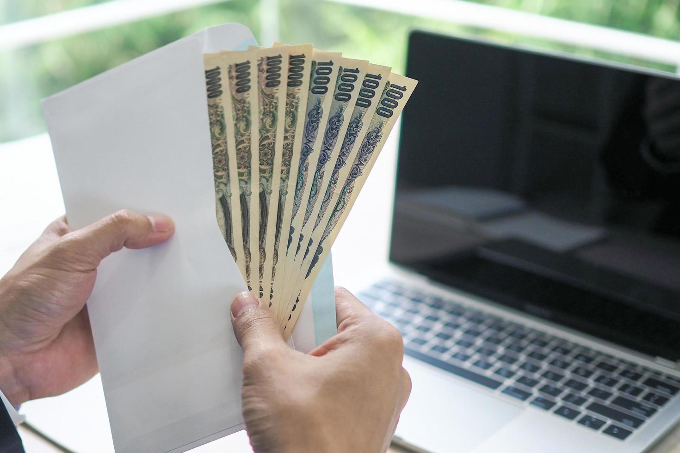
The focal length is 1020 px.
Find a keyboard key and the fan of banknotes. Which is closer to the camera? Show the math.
Keyboard key: pixel (455, 370), depth: about 61.0 cm
Fan of banknotes: pixel (293, 157), depth: about 49.6 cm
Compare the depths: 49.6 < 61.0
Closer: fan of banknotes
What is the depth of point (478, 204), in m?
0.686
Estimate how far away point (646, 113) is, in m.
0.598
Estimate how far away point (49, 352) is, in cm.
56.3
